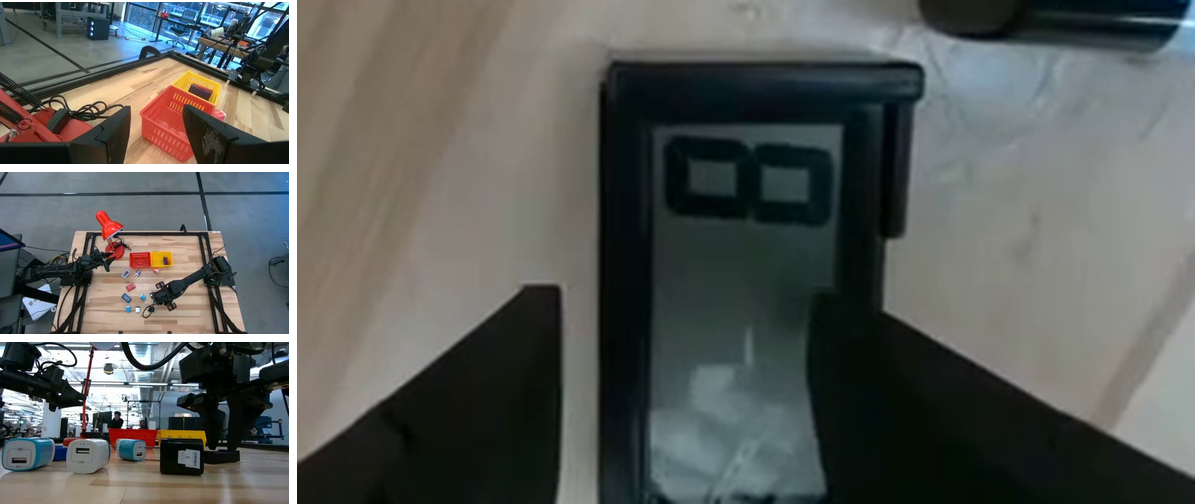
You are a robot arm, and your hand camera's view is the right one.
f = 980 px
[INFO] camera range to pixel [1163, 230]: 13.5 centimetres
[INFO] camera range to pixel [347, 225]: 11.8 centimetres
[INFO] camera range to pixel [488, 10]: 11.4 centimetres
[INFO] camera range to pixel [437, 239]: 12.1 centimetres
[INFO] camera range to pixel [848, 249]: 11.6 centimetres
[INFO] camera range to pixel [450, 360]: 8.3 centimetres
